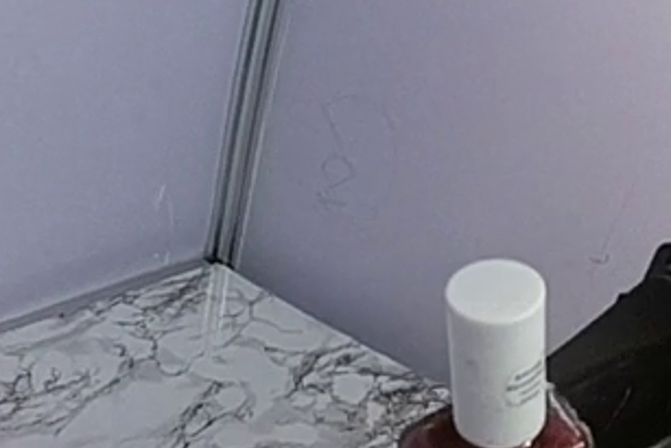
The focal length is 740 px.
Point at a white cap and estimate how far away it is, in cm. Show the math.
Pixel: (497, 298)
Edge pixels: (451, 355), (545, 355)
Size in the image = 545 - 451 = 94 px
Real size ≈ 1.5 cm
Depth = focal length × real size / size in the image = 740 × 1.5 / 94 = 11.8 cm
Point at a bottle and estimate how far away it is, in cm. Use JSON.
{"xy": [505, 440], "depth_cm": 12.0}
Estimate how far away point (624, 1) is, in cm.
66.8
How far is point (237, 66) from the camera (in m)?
0.855
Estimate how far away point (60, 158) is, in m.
0.666
